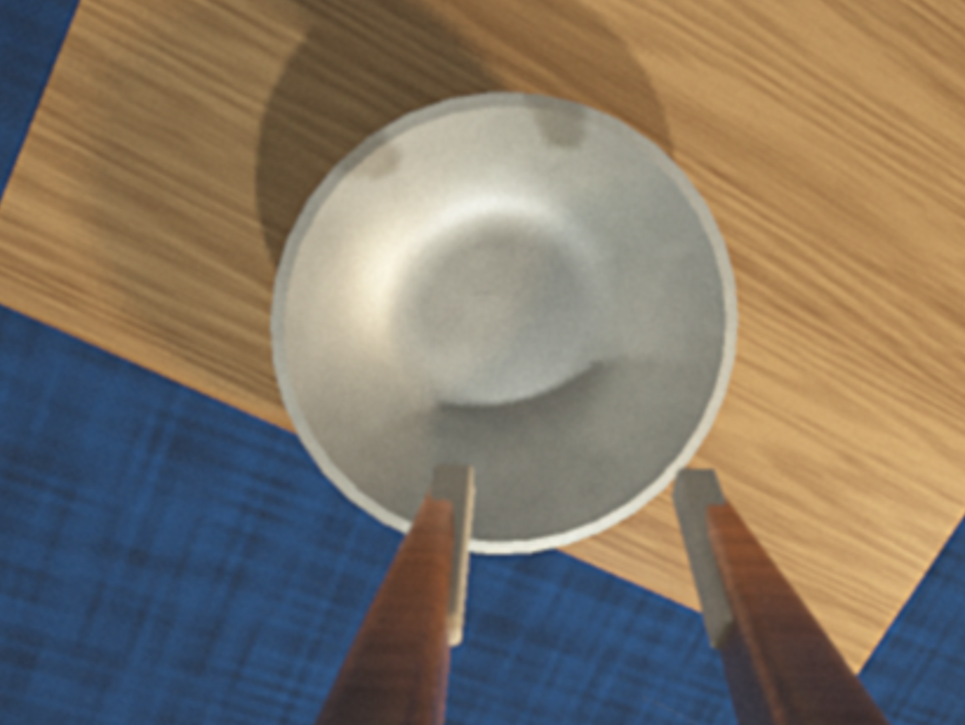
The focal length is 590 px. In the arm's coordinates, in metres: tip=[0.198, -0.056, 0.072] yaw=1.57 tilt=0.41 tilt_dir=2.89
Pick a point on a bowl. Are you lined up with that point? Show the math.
Bowl: pixel (504, 318)
Where the gripper would land: (526, 377)
Error right in the image ≈ -0.007 m
Error up in the image ≈ 0.017 m
Image right, in the arm's axes = (cos(yaw), sin(yaw)) = (cos(1.57), sin(1.57)) = (0.001, 1.000)
Image up, in the arm's axes = (-sin(yaw), cos(yaw)) = (-1.000, 0.001)
Move = error right * image right + error up * image up = -0.007 * (0.001, 1.000) + 0.017 * (-1.000, 0.001) = (-0.017, -0.007) m
New position = tip + move = (0.198, -0.056) + (-0.017, -0.007) = (0.181, -0.063) m
Distance to move = sqrt((-0.017)^2 + (-0.007)^2) = 0.018 m
Lined up (within 0.02 m)? 0.018 < 0.02, so yes
